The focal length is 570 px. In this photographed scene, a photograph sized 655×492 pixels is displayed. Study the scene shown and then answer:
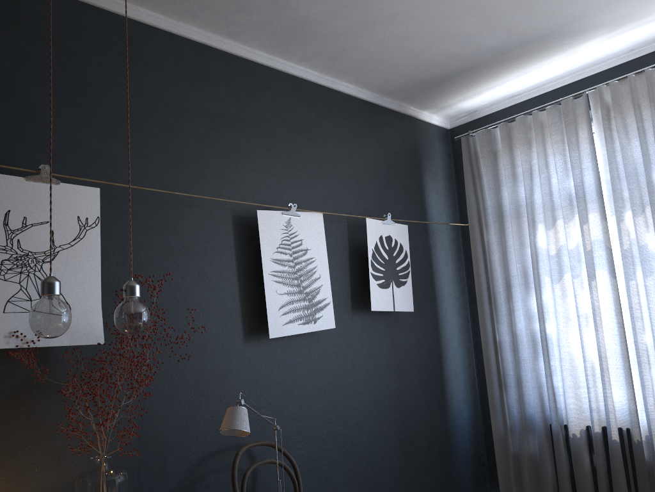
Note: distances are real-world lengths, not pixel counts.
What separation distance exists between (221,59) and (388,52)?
3.20 feet

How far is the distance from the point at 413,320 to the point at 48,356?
230 centimetres

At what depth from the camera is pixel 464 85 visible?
12.6ft

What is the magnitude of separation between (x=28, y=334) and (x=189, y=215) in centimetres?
93

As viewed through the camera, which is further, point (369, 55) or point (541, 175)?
point (541, 175)

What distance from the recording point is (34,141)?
7.57ft

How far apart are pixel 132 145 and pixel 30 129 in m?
0.43

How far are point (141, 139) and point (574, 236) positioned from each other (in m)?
2.62

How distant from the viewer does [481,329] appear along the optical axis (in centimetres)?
396

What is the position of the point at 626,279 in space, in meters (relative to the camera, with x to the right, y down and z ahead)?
(1.72, 0.14, 3.26)

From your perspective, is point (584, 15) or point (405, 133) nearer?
point (584, 15)

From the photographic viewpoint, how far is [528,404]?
147 inches

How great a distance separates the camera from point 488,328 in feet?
13.0

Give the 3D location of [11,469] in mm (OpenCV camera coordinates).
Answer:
(-1151, 780, 2068)

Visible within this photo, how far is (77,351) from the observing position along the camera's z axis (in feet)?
7.51

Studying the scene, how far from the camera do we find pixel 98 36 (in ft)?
8.44

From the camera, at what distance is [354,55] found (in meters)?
3.32

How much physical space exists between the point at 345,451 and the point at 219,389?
0.91 m

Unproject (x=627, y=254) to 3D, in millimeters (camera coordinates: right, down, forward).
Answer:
(1730, -2, 3267)

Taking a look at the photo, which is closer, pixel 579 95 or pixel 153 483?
pixel 153 483

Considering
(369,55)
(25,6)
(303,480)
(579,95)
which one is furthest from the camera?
(579,95)

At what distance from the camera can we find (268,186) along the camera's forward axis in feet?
10.2

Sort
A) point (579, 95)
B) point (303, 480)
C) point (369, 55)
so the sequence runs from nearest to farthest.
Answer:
point (303, 480)
point (369, 55)
point (579, 95)
